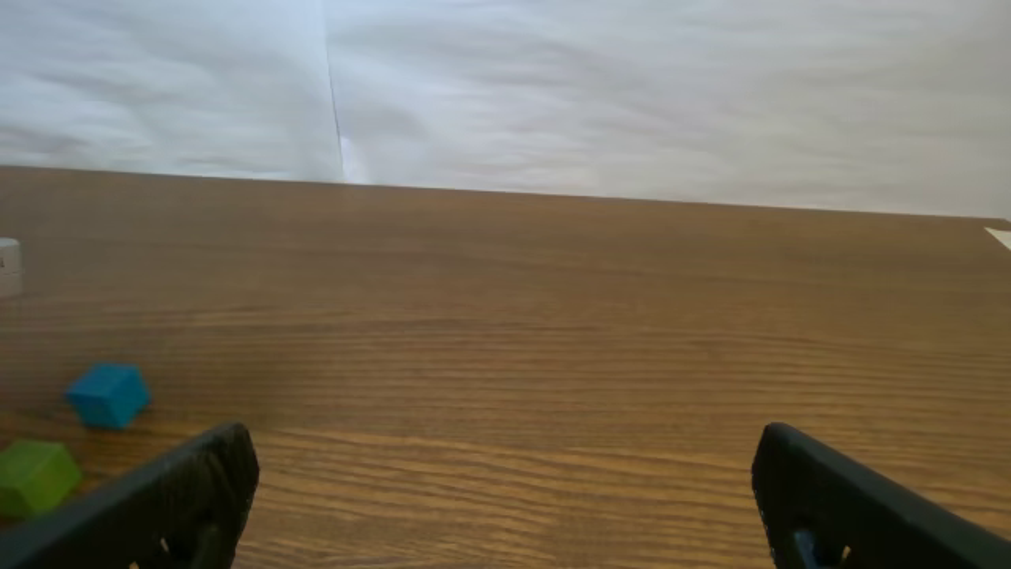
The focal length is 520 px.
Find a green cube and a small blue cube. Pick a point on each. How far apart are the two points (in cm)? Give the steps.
Green cube: pixel (40, 473), depth ≈ 25.5 cm
Small blue cube: pixel (106, 395), depth ≈ 30.2 cm
Gap in the image plane ≈ 2.9 cm
Depth gap = 30.2 - 25.5 = 4.7 cm
Total distance = √(gap in the image plane² + depth gap²) = √(2.9² + 4.7²) = 5.5 cm
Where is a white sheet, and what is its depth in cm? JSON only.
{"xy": [801, 103], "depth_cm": 55.7}
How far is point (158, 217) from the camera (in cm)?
55.3
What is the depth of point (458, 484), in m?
0.287
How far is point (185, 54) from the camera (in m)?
0.572
